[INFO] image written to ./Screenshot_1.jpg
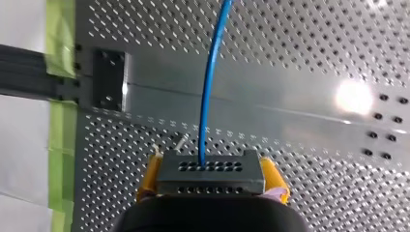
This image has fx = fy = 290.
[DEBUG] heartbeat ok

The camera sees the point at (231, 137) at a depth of four hundred ninety-eight millimetres.
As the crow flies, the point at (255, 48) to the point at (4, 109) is four hundred sixty-three millimetres.
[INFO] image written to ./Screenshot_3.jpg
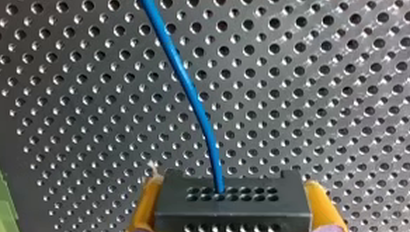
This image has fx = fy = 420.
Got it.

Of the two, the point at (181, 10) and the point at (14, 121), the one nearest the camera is the point at (181, 10).
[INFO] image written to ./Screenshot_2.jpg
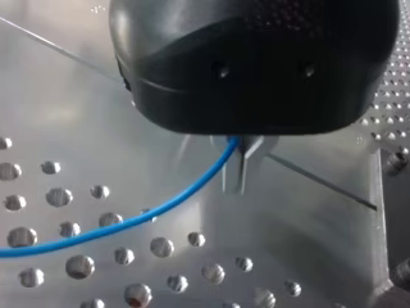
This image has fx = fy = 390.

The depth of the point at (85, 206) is one hundred thirty-nine millimetres.
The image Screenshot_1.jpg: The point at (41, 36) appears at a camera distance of four hundred eighty-eight millimetres.
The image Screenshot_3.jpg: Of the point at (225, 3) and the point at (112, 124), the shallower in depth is the point at (225, 3).
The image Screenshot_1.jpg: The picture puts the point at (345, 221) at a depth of five hundred eight millimetres.
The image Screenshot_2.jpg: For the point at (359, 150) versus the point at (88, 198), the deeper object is the point at (359, 150).
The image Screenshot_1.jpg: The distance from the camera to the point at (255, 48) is four hundred sixty-two millimetres.
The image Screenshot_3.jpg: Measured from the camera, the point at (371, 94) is three hundred forty-eight millimetres away.
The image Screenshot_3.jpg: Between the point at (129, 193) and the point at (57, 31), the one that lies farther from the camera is the point at (129, 193).
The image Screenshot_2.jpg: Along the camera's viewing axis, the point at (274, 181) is one hundred eighty-four millimetres out.
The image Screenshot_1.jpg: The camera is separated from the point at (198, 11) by four hundred fifty-nine millimetres.
